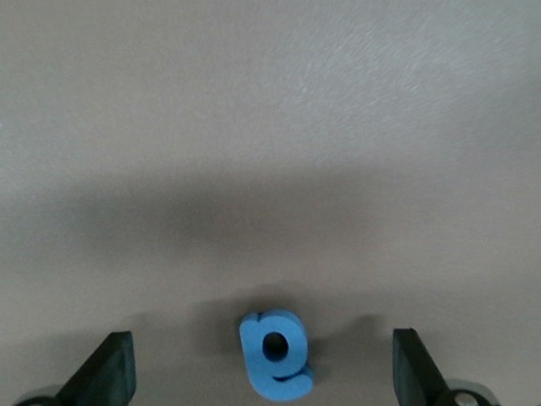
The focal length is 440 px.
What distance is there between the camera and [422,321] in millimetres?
170

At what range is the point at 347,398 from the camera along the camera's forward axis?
17.6cm

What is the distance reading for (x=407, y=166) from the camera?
161 millimetres

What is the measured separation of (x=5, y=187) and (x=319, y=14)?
13.6cm

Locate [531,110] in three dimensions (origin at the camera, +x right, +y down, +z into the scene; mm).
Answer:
(96, -34, 155)

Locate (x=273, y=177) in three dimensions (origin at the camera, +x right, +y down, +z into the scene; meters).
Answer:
(0.001, -0.010, 0.165)

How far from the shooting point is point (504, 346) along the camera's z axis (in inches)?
6.64

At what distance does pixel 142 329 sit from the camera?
0.178m

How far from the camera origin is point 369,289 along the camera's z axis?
0.169 metres

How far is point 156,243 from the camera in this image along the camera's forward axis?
17.2cm

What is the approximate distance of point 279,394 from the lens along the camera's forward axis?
0.169m

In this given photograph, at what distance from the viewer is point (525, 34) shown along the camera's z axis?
0.151 m

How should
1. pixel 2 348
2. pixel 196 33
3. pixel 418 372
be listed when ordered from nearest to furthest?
pixel 418 372
pixel 196 33
pixel 2 348

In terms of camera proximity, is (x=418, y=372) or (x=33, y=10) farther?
(x=33, y=10)

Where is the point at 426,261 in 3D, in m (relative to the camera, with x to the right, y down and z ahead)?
(0.060, 0.022, 0.166)

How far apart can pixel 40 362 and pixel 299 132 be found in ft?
0.451

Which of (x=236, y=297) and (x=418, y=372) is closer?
(x=418, y=372)

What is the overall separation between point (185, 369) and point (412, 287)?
94 mm

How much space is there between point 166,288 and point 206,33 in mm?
98

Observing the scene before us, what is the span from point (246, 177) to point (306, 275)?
0.144 feet

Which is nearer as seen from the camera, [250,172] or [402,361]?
[402,361]

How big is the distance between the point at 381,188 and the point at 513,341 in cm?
8.0

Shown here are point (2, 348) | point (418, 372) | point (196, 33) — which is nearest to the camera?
point (418, 372)
